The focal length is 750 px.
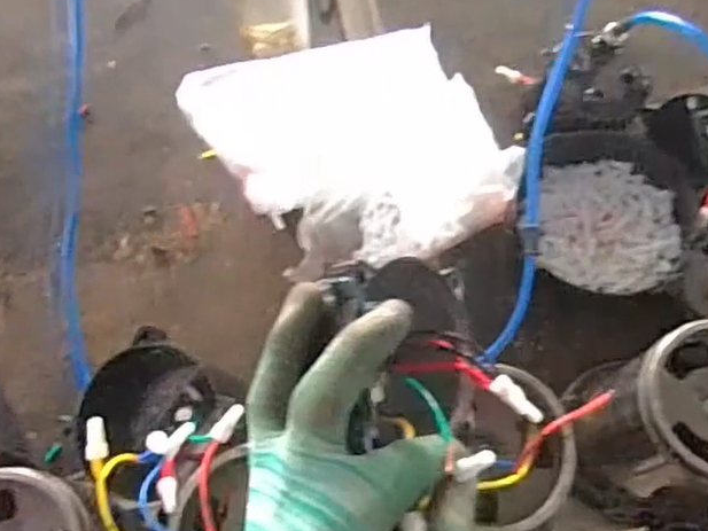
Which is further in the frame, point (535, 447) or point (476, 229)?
point (476, 229)

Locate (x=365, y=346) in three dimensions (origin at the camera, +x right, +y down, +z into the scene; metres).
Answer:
(0.005, 0.033, 0.308)

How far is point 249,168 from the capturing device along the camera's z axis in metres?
0.621

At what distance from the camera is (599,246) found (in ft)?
2.028

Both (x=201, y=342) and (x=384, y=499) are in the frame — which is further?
(x=201, y=342)

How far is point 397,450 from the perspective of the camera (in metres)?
0.315

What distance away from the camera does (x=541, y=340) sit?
0.608 m

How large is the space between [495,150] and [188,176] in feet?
0.863

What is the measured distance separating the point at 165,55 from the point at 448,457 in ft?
1.695

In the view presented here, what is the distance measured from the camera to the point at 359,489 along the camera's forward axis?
11.83 inches

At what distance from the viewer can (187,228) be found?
2.106 ft

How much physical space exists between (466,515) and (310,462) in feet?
0.236

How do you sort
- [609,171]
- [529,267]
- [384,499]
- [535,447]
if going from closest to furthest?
1. [384,499]
2. [535,447]
3. [529,267]
4. [609,171]

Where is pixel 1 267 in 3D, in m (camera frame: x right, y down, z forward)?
(-0.285, 0.002, 0.624)

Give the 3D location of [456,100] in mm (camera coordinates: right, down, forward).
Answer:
(84, -136, 618)

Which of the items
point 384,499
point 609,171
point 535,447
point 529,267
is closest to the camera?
point 384,499

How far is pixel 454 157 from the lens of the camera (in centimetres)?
61.0

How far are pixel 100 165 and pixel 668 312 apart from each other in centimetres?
48.4

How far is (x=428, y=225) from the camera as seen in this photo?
606mm

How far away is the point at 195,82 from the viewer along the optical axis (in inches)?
23.99

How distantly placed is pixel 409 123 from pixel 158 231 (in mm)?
227

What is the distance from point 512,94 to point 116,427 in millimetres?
438

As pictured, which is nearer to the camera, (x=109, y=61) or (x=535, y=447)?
(x=535, y=447)
